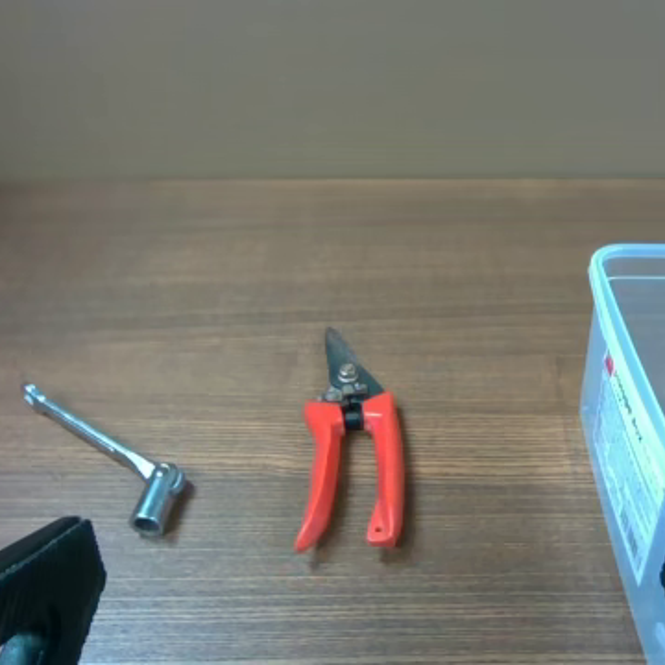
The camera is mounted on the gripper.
Does `assert z(the printed label at <638, 490>) <= z(the red pliers at <355, 405>)` pass, with z the distance along the camera's optical axis?
Options: yes | no
yes

If you stood opposite the camera facing the lens, which side is the printed label at <638, 490> on, left or right?
Options: left | right
left

To carry the red pliers at <355, 405> over to the printed label at <638, 490>, should the arm head toward the left side of the frame?
Options: no | yes
no

If a depth map placed the printed label at <638, 490> at the distance where the red pliers at <355, 405> really is, would the mapped distance for the printed label at <638, 490> be too low or too high?
Options: too high | too low
too high

